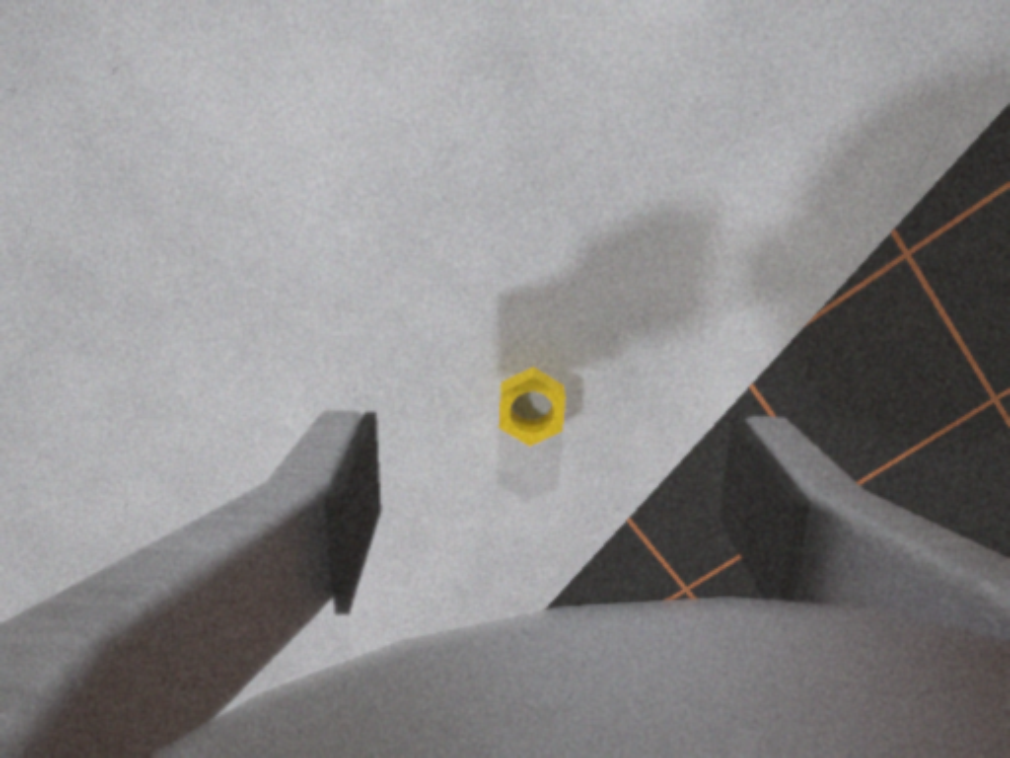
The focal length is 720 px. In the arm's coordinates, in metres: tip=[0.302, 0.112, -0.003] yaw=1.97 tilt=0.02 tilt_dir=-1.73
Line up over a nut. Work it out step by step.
Nut: at (537, 425)
Where the gripper would land: (544, 386)
Gap right in the picture ≈ -0.001 m
Gap up in the picture ≈ -0.012 m
Picture right, in the arm's axes = (cos(yaw), sin(yaw)) = (cos(1.97), sin(1.97)) = (-0.389, 0.921)
Picture up, in the arm's axes = (-sin(yaw), cos(yaw)) = (-0.921, -0.389)
Move = gap right × picture right + gap up × picture up = -0.001 × (-0.389, 0.921) + (-0.012) × (-0.921, -0.389) = (0.011, 0.004) m
New position = tip + move = (0.302, 0.112) + (0.011, 0.004) = (0.313, 0.116) m
Length of the move = √(0.011² + 0.004²) = 0.012 m
Lined up to begin with (within 0.02 m)? 0.012 < 0.02, so yes
